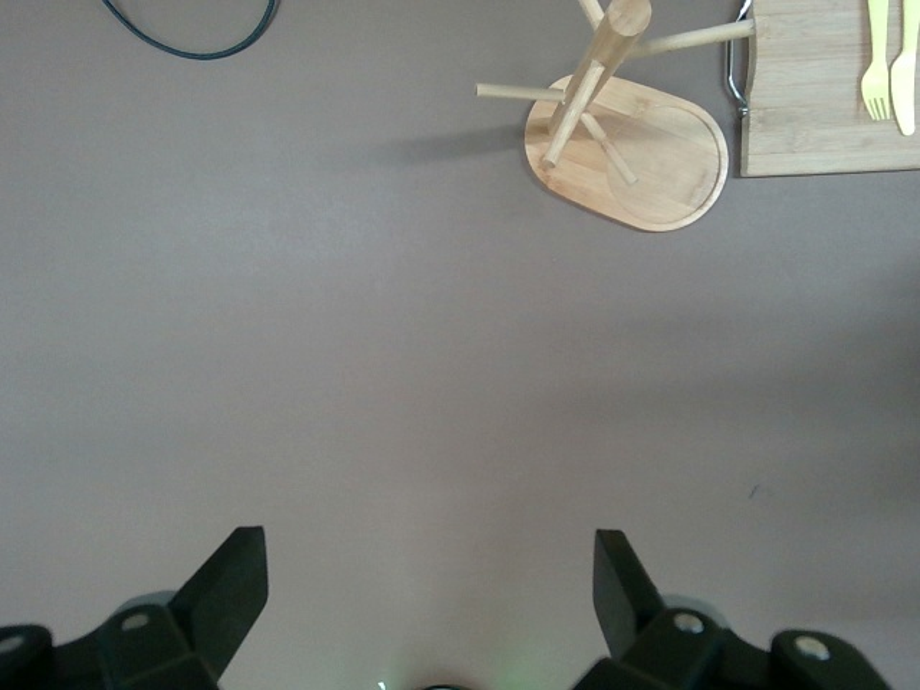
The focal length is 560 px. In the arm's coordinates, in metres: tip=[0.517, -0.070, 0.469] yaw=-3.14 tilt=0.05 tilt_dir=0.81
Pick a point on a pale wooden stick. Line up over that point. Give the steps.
Pale wooden stick: pixel (739, 29)
Going straight down, the gripper lands at: (470, 353)
Gap right in the image ≈ 0.178 m
Gap up in the image ≈ 0.236 m
Image right, in the arm's axes = (cos(yaw), sin(yaw)) = (cos(-3.14), sin(-3.14)) = (-1.000, -0.002)
Image up, in the arm's axes = (-sin(yaw), cos(yaw)) = (0.002, -1.000)
Move = gap right · image right + gap up · image up = 0.178 · (-1.000, -0.002) + 0.236 · (0.002, -1.000) = (-0.178, -0.236) m
Target = tip + move = (0.517, -0.070) + (-0.178, -0.236) = (0.339, -0.306) m
Length of the move = √((-0.178)² + (-0.236)²) = 0.296 m
Lined up already (within 0.02 m)? 0.296 ≥ 0.02, so no
